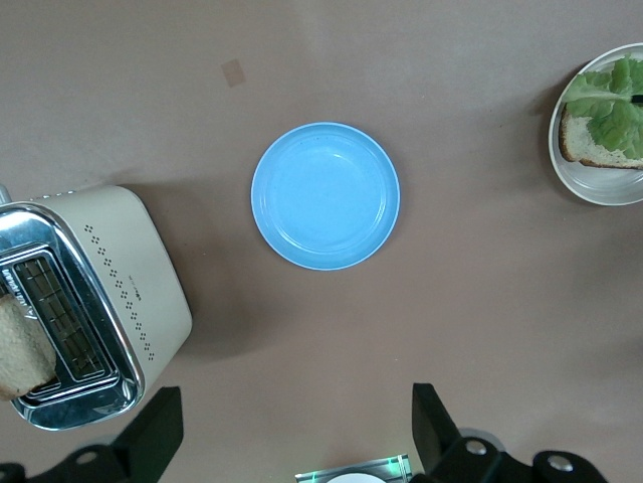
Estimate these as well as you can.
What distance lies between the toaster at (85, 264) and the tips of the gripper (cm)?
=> 32.1 centimetres
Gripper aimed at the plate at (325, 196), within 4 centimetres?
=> no
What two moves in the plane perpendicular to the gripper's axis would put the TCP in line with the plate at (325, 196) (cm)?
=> 1.0 centimetres right / 9.6 centimetres up
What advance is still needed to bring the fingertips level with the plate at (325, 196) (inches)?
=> 15.0 inches
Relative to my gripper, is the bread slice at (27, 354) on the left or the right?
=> left
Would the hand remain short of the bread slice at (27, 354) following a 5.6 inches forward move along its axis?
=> yes
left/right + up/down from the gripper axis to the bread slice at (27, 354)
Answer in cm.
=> 29.8 centimetres left / 7.1 centimetres down
